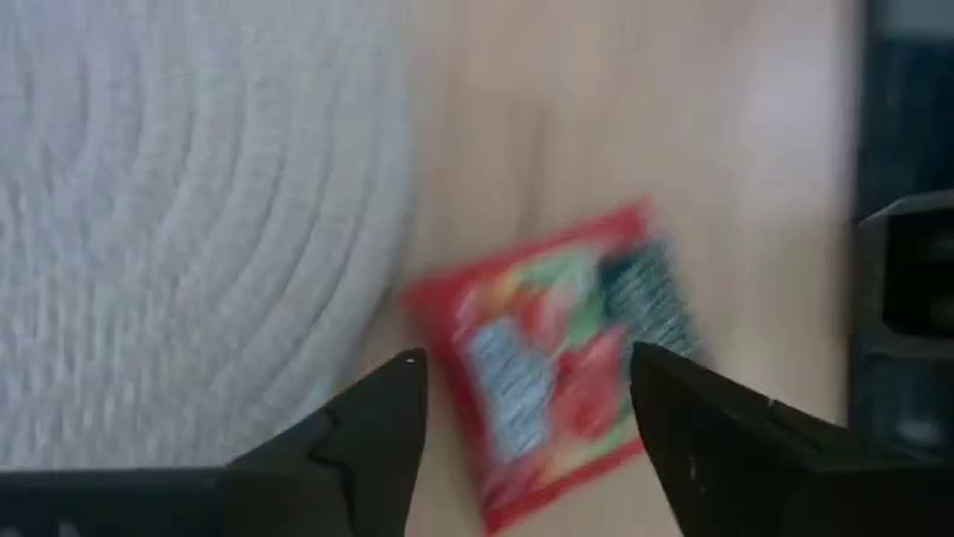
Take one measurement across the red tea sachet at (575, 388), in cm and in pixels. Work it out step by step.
Real size ≈ 6.1 cm
Edges: (523, 245), (605, 470)
Size in pixels = √((605 − 523)² + (470 − 245)²) = 239 px
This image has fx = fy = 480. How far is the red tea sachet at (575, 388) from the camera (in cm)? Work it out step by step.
Depth = focal length × real size / size in pixels = 480 × 6.1 / 239 = 12.3 cm
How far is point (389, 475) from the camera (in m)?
0.077
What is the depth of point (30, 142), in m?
0.090
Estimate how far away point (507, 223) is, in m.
0.120
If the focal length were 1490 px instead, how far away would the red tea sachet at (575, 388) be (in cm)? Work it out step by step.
Depth = focal length × real size / size in pixels = 1490 × 6.1 / 239 = 38.0 cm
